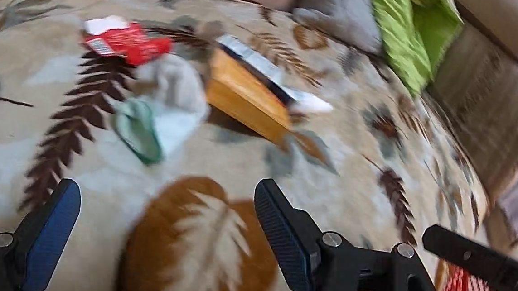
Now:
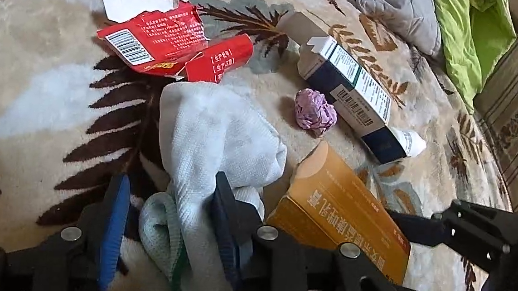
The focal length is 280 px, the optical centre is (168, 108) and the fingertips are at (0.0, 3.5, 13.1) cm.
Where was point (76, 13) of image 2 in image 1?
[71, 29]
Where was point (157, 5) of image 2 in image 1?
[117, 25]
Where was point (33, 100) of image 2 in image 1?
[49, 69]
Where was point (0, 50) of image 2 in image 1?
[32, 45]
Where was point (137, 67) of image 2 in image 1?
[105, 55]
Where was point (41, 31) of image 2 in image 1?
[53, 37]
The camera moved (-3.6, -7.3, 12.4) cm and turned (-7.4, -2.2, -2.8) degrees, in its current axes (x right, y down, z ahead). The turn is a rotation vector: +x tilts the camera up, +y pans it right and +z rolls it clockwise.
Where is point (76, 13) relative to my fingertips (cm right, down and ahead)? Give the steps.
Same point in image 1: (71, 29)
Lens distortion: too large to triangulate
Estimated depth ≈ 16.8 cm
Right of the camera ≈ -6.0 cm
Down from the camera ≈ -6.2 cm
Offset = (right, down, depth) - fingertips = (-6.0, -6.2, 16.8) - (0.0, 3.5, 13.1) = (-6.0, -9.7, 3.7) cm
Would the fingertips close on that exact spot? no
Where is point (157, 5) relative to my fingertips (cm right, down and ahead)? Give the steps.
Same point in image 1: (117, 25)
Lens distortion: too large to triangulate
Estimated depth ≈ 19.0 cm
Right of the camera ≈ -0.8 cm
Down from the camera ≈ -7.4 cm
Offset = (right, down, depth) - fingertips = (-0.8, -7.4, 19.0) - (0.0, 3.5, 13.1) = (-0.8, -10.9, 5.9) cm
Would the fingertips close on that exact spot? no
